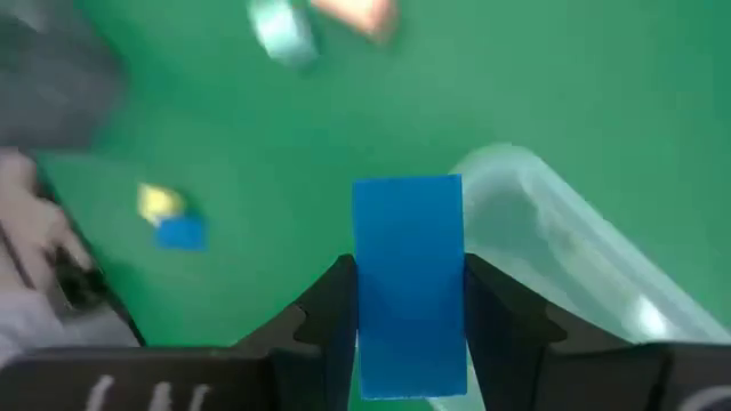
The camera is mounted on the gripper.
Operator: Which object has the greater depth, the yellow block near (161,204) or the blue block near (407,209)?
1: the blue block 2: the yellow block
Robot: 2
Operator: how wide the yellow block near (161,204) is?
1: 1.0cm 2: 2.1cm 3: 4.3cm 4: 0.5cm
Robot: 3
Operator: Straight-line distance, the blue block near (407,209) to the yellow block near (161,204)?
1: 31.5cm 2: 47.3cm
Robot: 1
